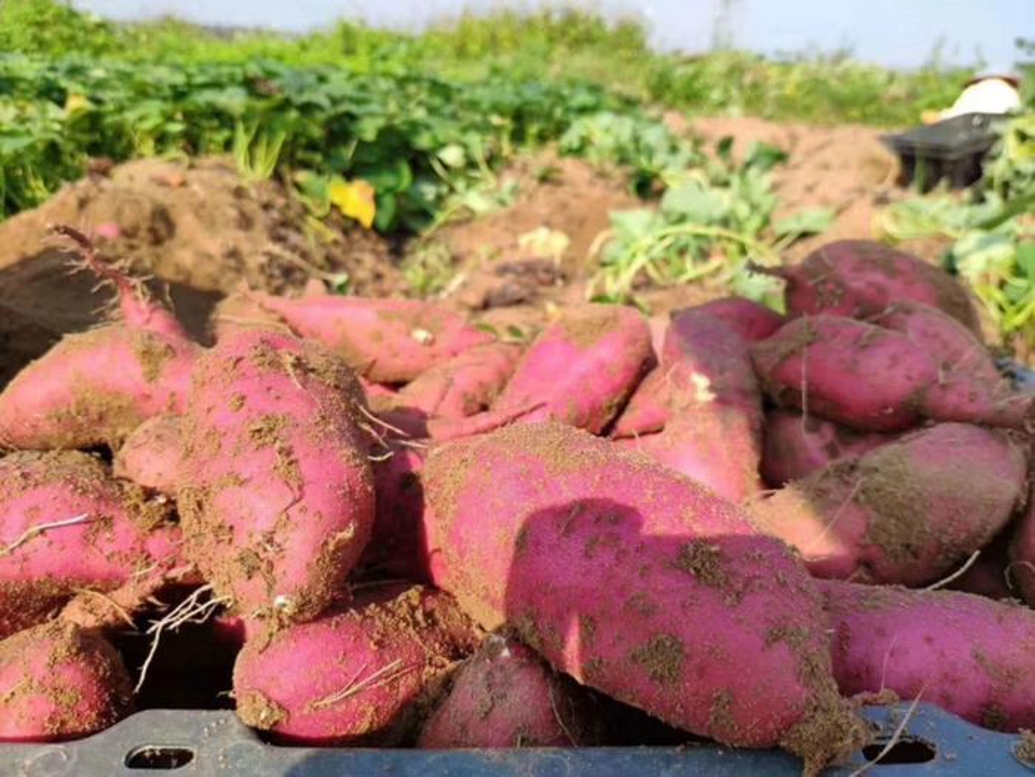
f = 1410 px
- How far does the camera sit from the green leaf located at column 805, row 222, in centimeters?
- Roughly 206.5 cm.
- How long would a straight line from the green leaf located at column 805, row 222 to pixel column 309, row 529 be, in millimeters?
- Roughly 1212 mm.
